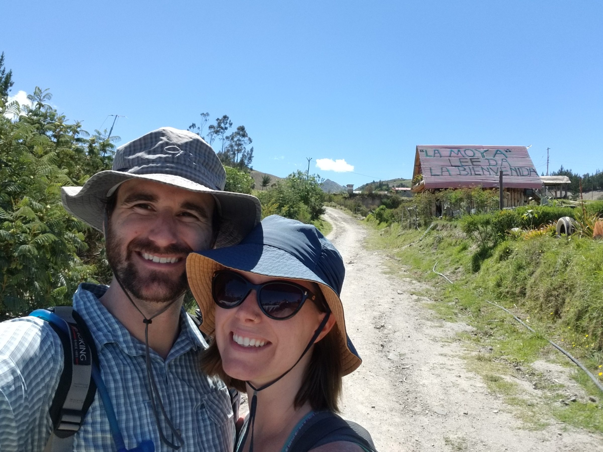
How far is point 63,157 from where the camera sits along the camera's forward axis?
6.19 metres

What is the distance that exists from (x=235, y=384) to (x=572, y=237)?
8.85 metres

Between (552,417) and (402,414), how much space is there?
164 cm

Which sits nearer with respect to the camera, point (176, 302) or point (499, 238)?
point (176, 302)

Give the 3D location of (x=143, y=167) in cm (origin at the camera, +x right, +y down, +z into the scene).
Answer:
(-63, -23, 168)

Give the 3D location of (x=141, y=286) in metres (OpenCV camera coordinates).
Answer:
(-0.63, 0.24, 1.64)

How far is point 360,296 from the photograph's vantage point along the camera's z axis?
33.4ft

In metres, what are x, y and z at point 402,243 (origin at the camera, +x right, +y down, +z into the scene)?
(4.83, 0.86, 20.06)

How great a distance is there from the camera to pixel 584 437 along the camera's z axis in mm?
4227

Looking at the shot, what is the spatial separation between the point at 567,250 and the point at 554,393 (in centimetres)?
375

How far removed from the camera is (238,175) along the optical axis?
30.3 meters

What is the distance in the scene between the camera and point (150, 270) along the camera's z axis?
167 centimetres

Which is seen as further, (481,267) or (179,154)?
(481,267)

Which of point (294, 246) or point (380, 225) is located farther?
point (380, 225)

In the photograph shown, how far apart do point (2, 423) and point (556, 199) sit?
23.3 metres

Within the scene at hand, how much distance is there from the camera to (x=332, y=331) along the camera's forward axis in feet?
5.84

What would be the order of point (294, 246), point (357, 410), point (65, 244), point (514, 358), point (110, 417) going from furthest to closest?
point (514, 358), point (357, 410), point (65, 244), point (294, 246), point (110, 417)

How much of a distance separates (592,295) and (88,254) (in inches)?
298

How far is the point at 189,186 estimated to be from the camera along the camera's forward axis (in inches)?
63.6

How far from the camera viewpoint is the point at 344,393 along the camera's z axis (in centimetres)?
520

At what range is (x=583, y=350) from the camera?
593 cm

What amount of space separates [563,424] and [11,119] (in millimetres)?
6645

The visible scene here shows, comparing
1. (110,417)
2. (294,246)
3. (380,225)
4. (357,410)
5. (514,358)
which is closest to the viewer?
(110,417)
